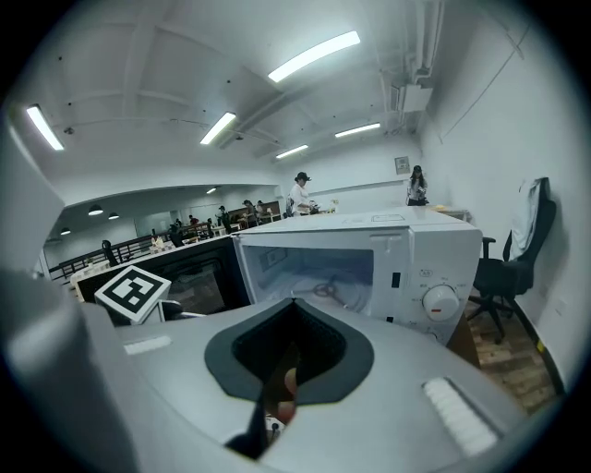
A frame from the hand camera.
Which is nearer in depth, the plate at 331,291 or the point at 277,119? plate at 331,291
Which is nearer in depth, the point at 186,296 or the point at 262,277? point at 186,296
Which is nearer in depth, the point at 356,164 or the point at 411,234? point at 411,234
